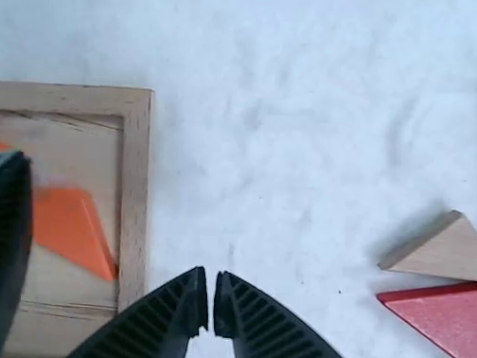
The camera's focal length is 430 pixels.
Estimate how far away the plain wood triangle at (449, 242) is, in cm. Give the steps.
True size ≈ 2.3 cm
Endpoints: (445, 276), (453, 210)
Size in pixels = √((453 - 445)² + (276 - 210)²) = 66 px
Distance = focal length · true size / size in pixels = 430 · 2.3 / 66 = 15.0 cm
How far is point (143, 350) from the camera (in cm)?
9.5
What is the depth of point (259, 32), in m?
0.15
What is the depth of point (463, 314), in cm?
15.6
